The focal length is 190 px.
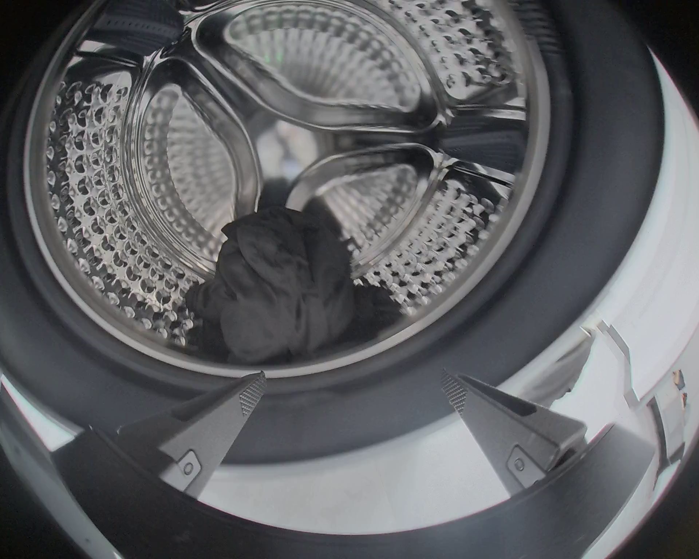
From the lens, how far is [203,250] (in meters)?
0.280

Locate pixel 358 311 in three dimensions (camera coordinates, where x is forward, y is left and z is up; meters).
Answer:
(0.248, -0.013, -0.043)

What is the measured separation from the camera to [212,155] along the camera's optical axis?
0.188 meters

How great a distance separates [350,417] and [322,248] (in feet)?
0.580

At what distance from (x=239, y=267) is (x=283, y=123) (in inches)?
7.01

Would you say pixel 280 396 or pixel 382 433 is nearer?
pixel 382 433

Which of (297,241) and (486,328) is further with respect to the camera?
(297,241)

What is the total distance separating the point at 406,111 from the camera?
0.714 feet

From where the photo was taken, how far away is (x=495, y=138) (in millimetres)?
145

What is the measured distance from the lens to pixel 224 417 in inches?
2.37

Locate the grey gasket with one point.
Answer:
(582, 218)

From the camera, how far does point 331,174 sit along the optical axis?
242 millimetres

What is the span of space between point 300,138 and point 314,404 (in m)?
0.281

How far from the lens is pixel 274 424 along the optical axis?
111 millimetres

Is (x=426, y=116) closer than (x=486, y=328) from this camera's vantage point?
No

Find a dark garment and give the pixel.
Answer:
(281, 291)

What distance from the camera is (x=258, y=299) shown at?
0.156m

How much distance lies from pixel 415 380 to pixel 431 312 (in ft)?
0.183

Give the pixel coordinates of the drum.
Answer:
(109, 218)

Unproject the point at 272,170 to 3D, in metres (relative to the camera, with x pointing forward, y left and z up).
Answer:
(0.211, 0.097, 0.139)
